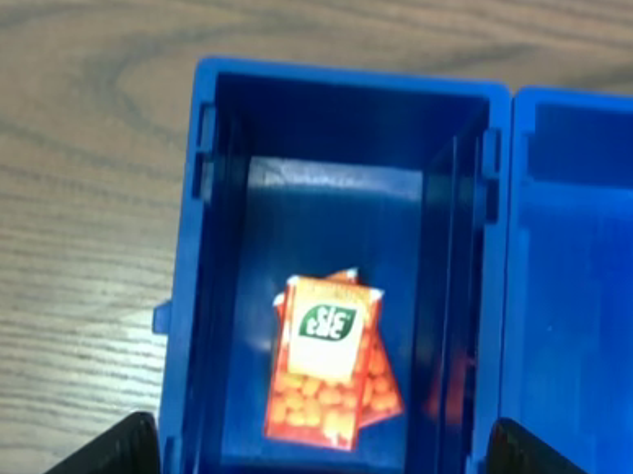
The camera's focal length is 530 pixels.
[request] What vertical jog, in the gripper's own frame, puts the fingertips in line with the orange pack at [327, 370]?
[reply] 4.6 cm down.
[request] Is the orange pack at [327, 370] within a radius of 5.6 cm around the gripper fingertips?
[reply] No.
